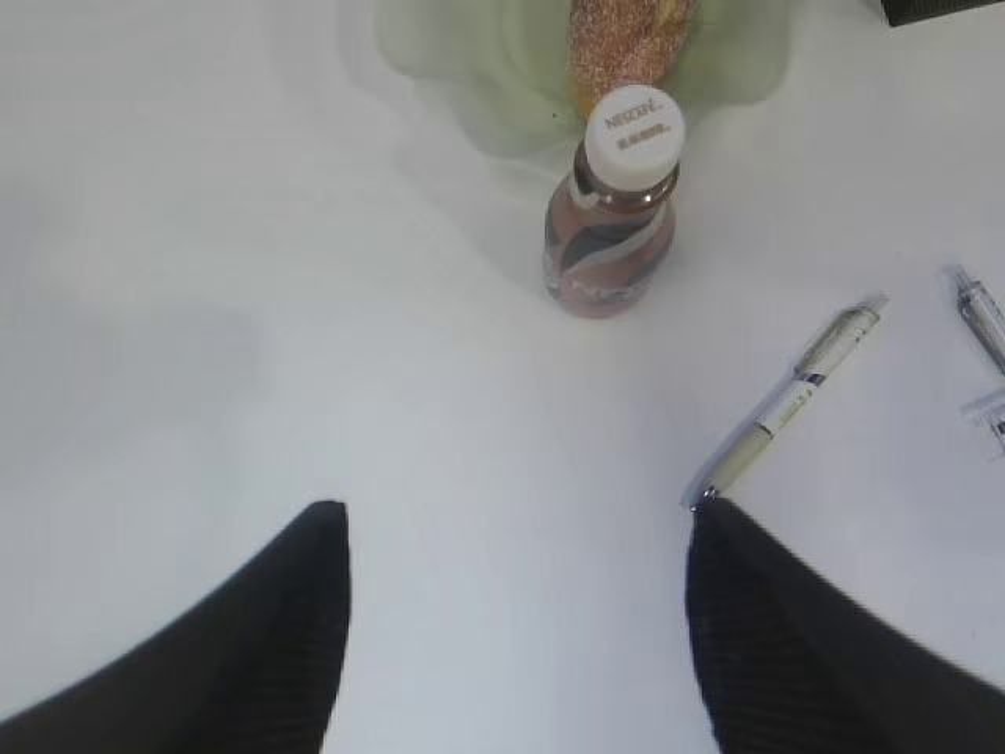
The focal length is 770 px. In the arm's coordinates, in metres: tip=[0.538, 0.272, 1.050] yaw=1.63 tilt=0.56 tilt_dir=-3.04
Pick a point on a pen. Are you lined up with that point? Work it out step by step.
Pen: pixel (856, 321)
Spot straight below the gripper: (524, 516)
Error right in the picture ≈ 0.167 m
Error up in the picture ≈ 0.098 m
Picture right, in the arm's axes = (cos(yaw), sin(yaw)) = (cos(1.63), sin(1.63)) = (-0.059, 0.998)
Picture up, in the arm's axes = (-sin(yaw), cos(yaw)) = (-0.998, -0.059)
Move = error right * picture right + error up * picture up = 0.167 * (-0.059, 0.998) + 0.098 * (-0.998, -0.059) = (-0.108, 0.161) m
Target = tip + move = (0.538, 0.272) + (-0.108, 0.161) = (0.430, 0.433) m
Distance to move = sqrt((-0.108)^2 + 0.161^2) = 0.194 m
Lined up (within 0.02 m)? 0.194 >= 0.02, so no
